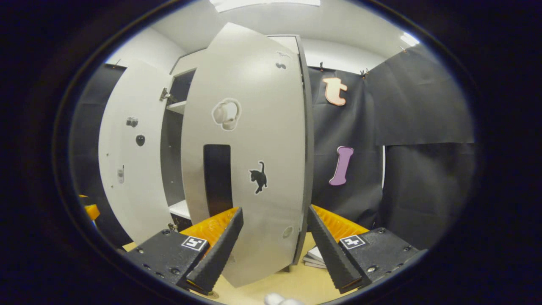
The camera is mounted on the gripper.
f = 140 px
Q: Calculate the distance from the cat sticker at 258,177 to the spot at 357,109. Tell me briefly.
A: They're about 93.8 centimeters apart.
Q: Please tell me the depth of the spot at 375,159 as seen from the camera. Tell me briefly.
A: 76.7 centimeters, roughly.
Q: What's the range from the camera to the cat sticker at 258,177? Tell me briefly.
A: Roughly 24.9 centimeters.
